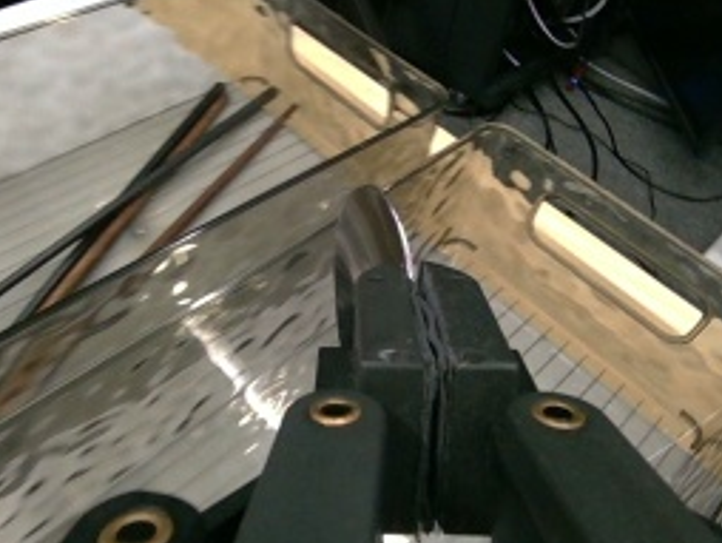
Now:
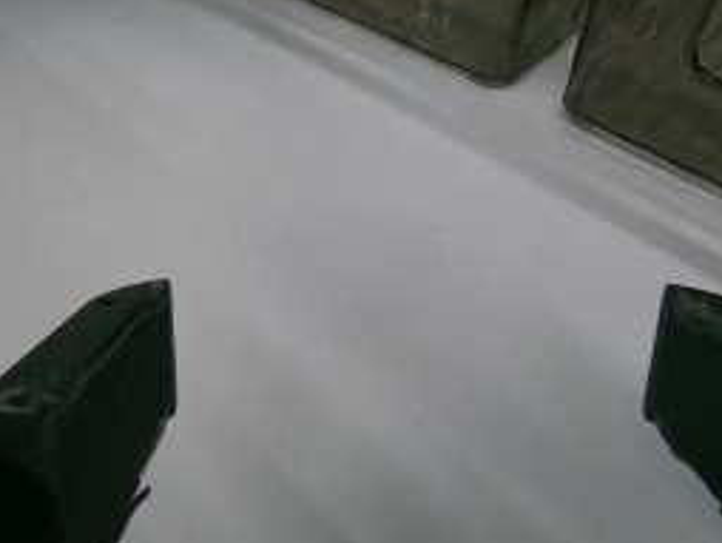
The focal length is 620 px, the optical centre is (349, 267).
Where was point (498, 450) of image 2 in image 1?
out of view
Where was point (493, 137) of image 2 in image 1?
out of view
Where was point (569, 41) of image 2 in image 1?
out of view
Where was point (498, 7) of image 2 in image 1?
out of view
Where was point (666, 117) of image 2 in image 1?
out of view
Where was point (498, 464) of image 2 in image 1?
out of view
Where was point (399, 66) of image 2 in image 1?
out of view
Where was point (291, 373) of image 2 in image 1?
out of view
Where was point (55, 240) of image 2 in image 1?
out of view
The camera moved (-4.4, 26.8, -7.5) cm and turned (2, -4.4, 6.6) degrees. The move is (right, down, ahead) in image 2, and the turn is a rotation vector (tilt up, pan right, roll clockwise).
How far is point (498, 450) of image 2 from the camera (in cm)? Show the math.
In image 1: out of view, so can't triangulate
Estimated depth ≈ 13.5 cm
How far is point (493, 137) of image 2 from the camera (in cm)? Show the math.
In image 1: out of view, so can't triangulate
Estimated depth ≈ 20.3 cm
